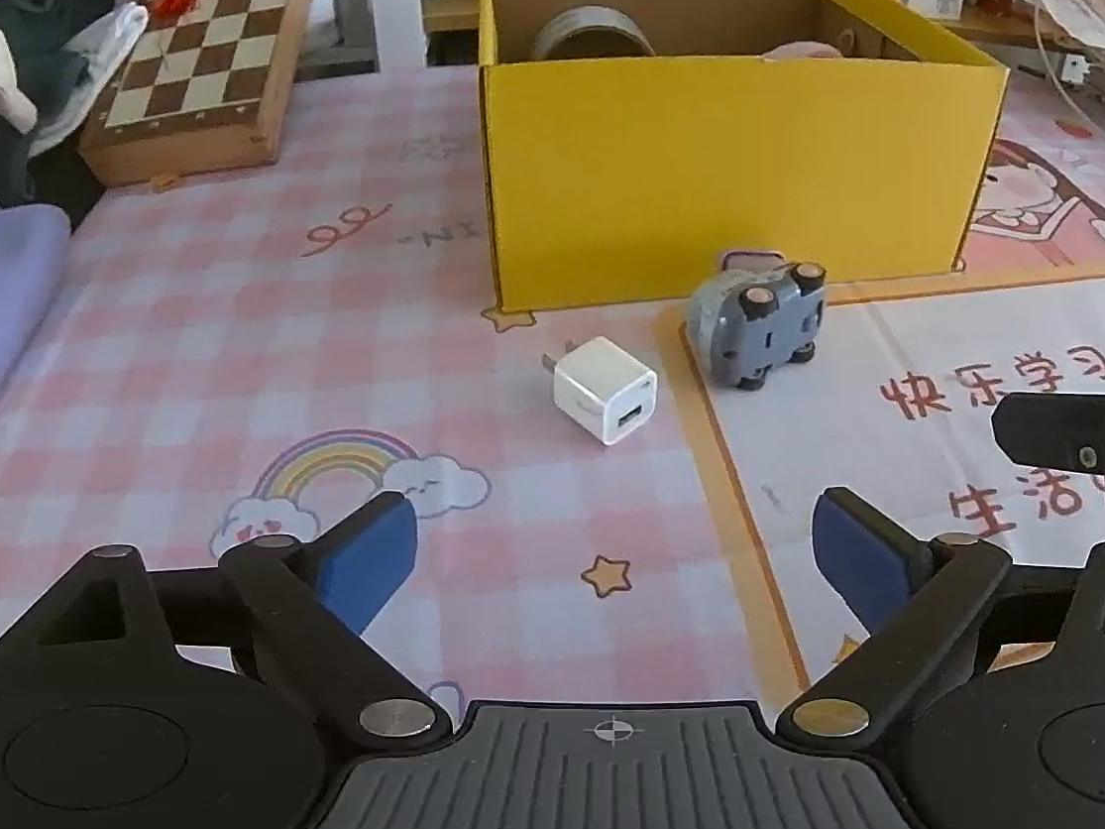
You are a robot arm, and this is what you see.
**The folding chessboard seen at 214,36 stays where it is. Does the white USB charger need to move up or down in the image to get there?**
up

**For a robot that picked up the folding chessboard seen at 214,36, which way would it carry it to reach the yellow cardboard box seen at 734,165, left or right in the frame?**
right

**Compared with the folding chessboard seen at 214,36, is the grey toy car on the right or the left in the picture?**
right

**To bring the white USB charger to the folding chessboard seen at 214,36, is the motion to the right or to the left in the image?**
left

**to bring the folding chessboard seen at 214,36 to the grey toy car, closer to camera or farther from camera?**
closer

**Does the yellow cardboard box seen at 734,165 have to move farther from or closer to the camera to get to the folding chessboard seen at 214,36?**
farther

